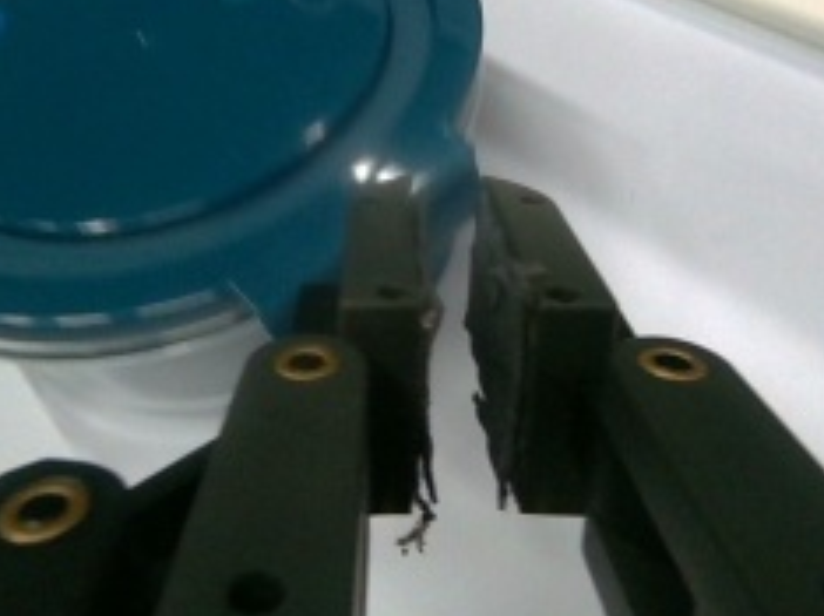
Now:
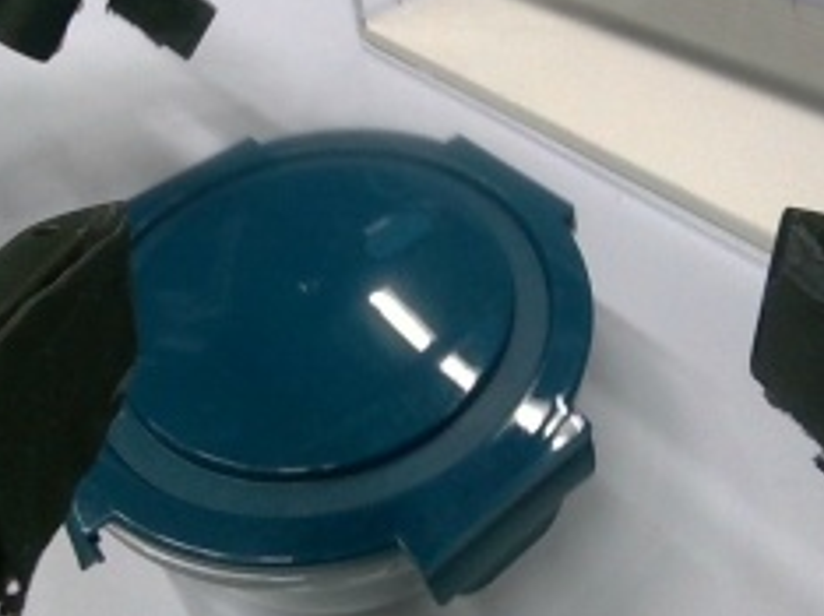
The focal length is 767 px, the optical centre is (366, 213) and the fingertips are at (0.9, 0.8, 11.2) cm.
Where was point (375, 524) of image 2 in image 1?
[205, 273]
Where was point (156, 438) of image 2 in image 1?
out of view
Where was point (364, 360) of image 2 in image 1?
[205, 109]
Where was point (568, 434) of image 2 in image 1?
[448, 162]
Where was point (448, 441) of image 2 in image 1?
[301, 181]
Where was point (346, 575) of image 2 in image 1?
[178, 337]
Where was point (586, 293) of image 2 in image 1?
[475, 20]
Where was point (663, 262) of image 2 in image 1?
[592, 30]
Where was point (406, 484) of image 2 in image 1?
[246, 227]
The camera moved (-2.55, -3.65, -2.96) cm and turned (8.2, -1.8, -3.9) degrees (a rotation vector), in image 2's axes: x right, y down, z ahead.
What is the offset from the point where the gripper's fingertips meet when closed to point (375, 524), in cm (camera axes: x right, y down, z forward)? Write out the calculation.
Match in image 1: (205, 273)
Lens distortion: small
Corrected for the turn = (205, 273) rotated by (-8.2, 1.8, 3.9) degrees = (219, 374)
Parallax in x = 219 − 375 = -156 px
Pixels from centre = 219 − 366 = -147 px
Depth = (focal length × move right − pixels from centre × move ahead) ÷ parallax = (767 × (-2.55) − (-147) × (-2.96)) ÷ (-156) = (-1955.85 − 435.12) ÷ (-156) = -2390.97 ÷ (-156) = 15.3 cm
Right of the camera = (x − centre x) × depth ÷ focal length = (375 − 366) × 15.3 ÷ 767 = 0.2 cm
Down from the camera = (y − centre y) × depth ÷ focal length = (524 − 213) × 15.3 ÷ 767 = 6.2 cm
From the fingertips = (right, down, depth) − fingertips = (0.2, 6.2, 15.3) − (0.9, 0.8, 11.2) = (-0.7, 5.4, 4.1) cm
Between the fingers? no
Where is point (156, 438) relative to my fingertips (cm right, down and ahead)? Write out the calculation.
Match in image 1: out of view, so can't triangulate
Depth ≈ 17.8 cm
Right of the camera = (x − centre x) × depth ÷ focal length = (156 − 366) × 17.8 ÷ 767 = -4.9 cm
Down from the camera = (y − centre y) × depth ÷ focal length = (438 − 213) × 17.8 ÷ 767 = 5.2 cm
From the fingertips = (right, down, depth) − fingertips = (-4.9, 5.2, 17.8) − (0.9, 0.8, 11.2) = (-5.8, 4.4, 6.6) cm
Between the fingers? no
